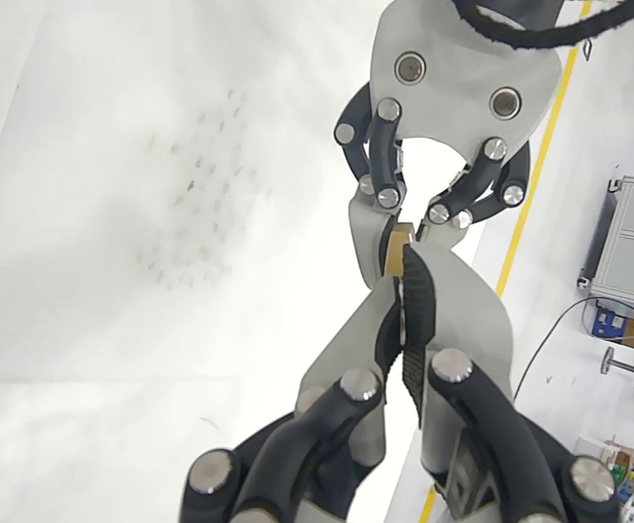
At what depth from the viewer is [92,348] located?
0.902 feet

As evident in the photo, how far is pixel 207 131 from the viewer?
289 millimetres

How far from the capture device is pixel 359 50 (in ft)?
1.139

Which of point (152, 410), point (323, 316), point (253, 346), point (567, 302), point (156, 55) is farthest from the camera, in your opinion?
point (567, 302)

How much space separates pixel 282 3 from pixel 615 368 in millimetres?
5051

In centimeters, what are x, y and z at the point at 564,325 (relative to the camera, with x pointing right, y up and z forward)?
(177.9, -45.8, 257.7)

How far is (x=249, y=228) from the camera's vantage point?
320 mm

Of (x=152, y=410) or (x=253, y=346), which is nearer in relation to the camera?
(x=152, y=410)

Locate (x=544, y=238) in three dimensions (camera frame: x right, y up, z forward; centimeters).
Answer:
(132.0, 13.9, 211.4)

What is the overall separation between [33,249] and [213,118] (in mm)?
139

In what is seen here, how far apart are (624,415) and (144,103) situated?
260.18 inches

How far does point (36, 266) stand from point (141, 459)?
0.534 feet

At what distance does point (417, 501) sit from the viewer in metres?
1.815

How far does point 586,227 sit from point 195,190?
2962mm

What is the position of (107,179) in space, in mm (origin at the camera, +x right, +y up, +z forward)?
(-129, 51, 261)

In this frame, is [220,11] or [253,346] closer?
[220,11]

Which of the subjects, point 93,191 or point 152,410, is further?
point 152,410

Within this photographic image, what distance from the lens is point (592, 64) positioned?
2.099 meters

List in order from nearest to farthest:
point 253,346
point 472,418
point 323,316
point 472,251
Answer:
point 472,418
point 253,346
point 323,316
point 472,251

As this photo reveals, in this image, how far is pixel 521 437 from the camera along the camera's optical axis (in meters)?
0.069

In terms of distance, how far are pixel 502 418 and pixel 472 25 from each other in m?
0.124

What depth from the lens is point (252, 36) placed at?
0.293 metres

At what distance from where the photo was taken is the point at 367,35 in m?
0.349
